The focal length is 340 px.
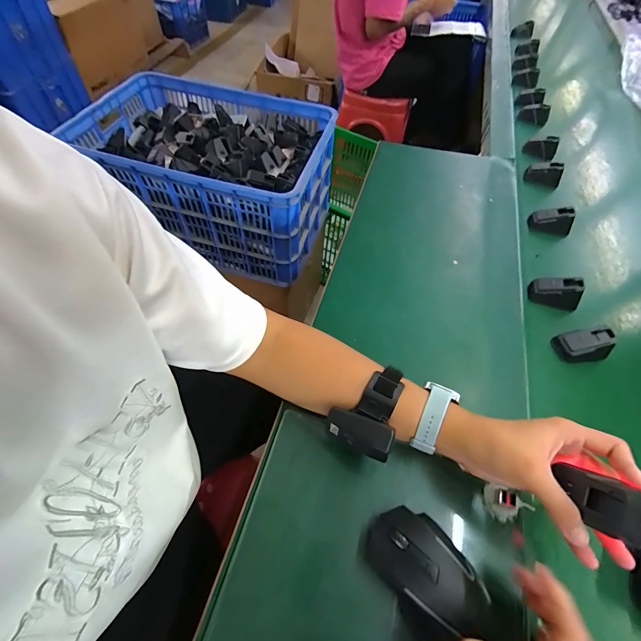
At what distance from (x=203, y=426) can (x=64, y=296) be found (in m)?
0.40

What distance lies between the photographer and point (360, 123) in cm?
157.6

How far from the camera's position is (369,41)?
132.4 cm

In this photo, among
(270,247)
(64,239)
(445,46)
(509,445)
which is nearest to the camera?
(64,239)

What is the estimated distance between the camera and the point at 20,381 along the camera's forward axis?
0.21 meters

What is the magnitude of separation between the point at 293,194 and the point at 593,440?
25.14 inches

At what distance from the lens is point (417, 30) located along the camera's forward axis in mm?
1375

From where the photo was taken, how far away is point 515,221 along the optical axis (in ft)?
2.02

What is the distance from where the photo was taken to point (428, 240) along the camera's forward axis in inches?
24.26

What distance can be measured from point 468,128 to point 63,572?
1.95 meters

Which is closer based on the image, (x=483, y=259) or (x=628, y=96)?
(x=483, y=259)

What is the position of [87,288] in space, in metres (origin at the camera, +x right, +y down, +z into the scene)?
(-0.157, -0.021, 0.228)

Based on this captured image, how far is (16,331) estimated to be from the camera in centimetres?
20.6

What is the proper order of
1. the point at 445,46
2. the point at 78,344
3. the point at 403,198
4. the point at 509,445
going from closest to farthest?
the point at 78,344
the point at 509,445
the point at 403,198
the point at 445,46

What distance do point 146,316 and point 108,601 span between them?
245 millimetres

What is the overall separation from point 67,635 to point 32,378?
0.20 meters

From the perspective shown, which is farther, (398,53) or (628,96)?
(398,53)

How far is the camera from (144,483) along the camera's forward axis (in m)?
0.37

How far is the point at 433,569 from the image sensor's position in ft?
0.96

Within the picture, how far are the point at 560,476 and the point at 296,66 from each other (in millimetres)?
2607

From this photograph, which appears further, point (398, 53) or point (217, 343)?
point (398, 53)

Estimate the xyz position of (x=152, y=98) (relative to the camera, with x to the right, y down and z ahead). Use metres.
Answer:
(-0.517, -0.684, 1.044)

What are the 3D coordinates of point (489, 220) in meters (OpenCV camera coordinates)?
(0.312, -0.185, 0.626)
